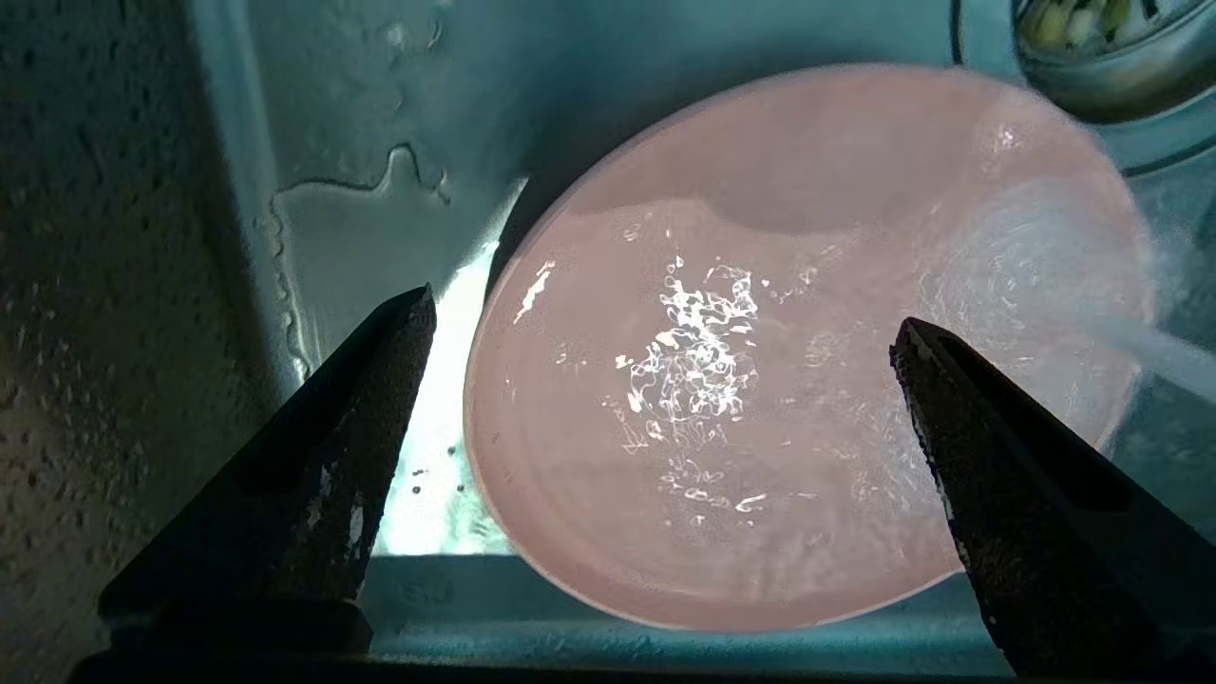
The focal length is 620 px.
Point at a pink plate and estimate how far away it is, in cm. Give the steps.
Location: (855, 198)
Edges: (482, 488), (1134, 205)
Size in pixels = sqrt((1134 - 482)^2 + (488 - 205)^2) = 711 px
Actual size ≈ 18.8 cm
Depth = focal length * actual size / size in pixels = 620 * 18.8 / 711 = 16.4 cm
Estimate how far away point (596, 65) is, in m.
0.153
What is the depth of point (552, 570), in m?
0.201
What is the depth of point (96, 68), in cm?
11.4
